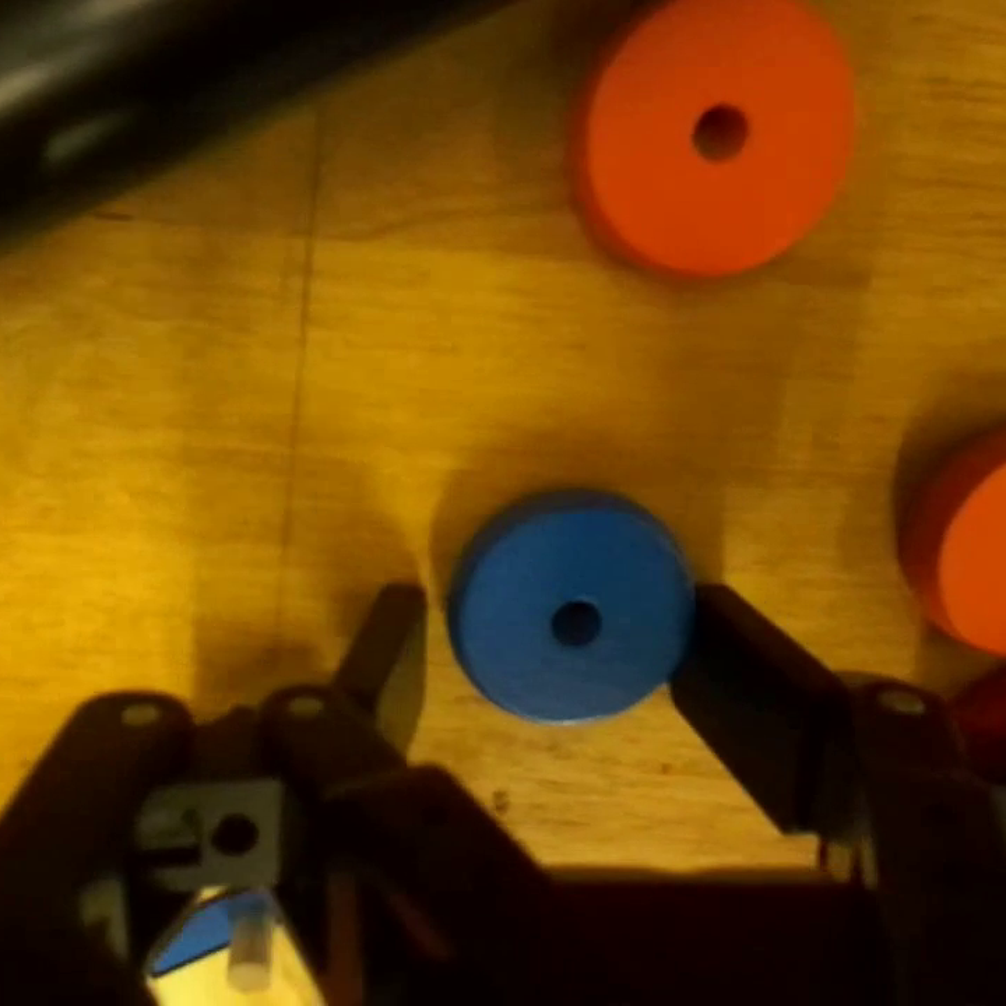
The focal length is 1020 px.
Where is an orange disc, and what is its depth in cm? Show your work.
Location: (713, 137)
Opposite edges: (574, 138), (853, 138)
Size in the image = 853 - 574 = 279 px
Actual size ≈ 3.6 cm
Distance from the camera = focal length × actual size / size in the image = 1020 × 3.6 / 279 = 13.2 cm
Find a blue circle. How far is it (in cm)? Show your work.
Location: (569, 598)
Opposite edges: (449, 617), (691, 597)
Size in the image = √((691 - 449)² + (617 - 597)²) = 243 px
Actual size ≈ 3.6 cm
Distance from the camera = focal length × actual size / size in the image = 1020 × 3.6 / 243 = 15.1 cm
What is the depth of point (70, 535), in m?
0.16
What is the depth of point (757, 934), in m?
0.09
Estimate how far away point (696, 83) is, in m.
0.13
